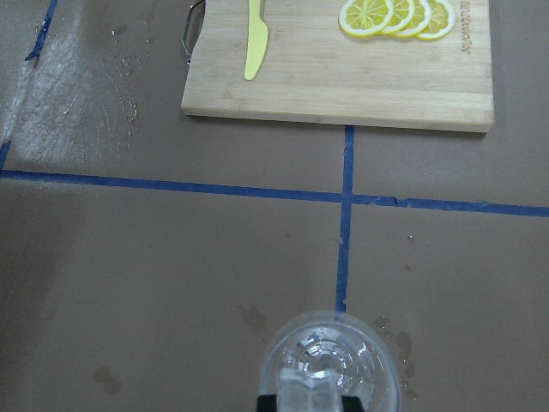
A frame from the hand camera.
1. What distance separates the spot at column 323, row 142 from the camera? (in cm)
43.0 cm
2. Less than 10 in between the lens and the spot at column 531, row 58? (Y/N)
N
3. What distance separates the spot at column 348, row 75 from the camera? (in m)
0.432 m
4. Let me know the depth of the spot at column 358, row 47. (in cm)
44.2 cm
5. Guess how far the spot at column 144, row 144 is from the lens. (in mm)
450 mm
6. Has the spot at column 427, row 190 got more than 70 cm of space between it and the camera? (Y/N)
N
